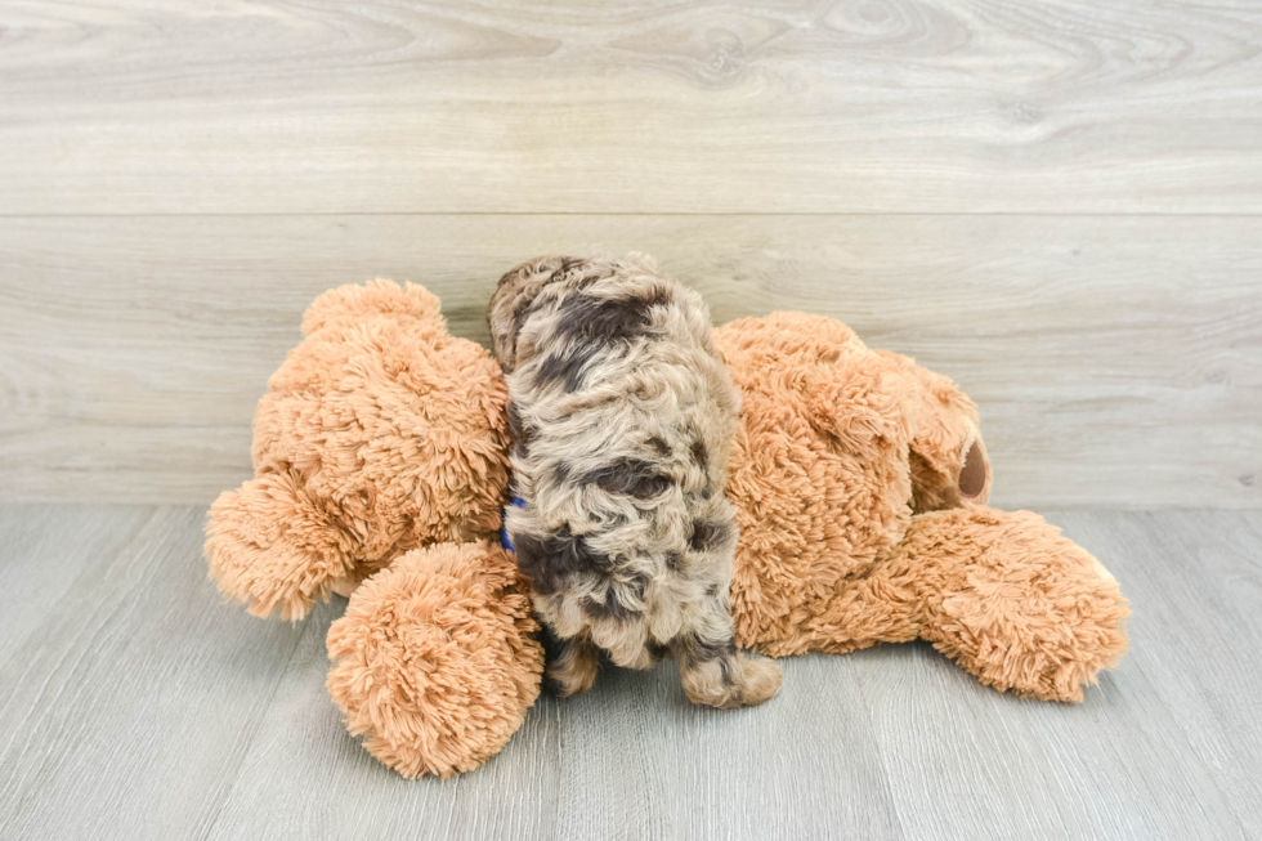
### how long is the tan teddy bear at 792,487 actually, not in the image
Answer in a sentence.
The estimate for the length of the tan teddy bear at 792,487 is 0.489 m.

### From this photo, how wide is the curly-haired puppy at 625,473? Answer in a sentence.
The span of the curly-haired puppy at 625,473 from edge to edge is 0.103 m.

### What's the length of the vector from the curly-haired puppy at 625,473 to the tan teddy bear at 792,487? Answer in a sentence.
Measured in 3D, the distance from the curly-haired puppy at 625,473 to the tan teddy bear at 792,487 is 0.121 m.

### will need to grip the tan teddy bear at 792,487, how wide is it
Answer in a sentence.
The real width of the tan teddy bear at 792,487 is roughly 0.257 m.

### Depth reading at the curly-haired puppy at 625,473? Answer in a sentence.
The curly-haired puppy at 625,473 has a depth from the camera of 0.526 m.

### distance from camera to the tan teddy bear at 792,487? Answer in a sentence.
The estimated depth of the tan teddy bear at 792,487 from the camera is 0.606 m.

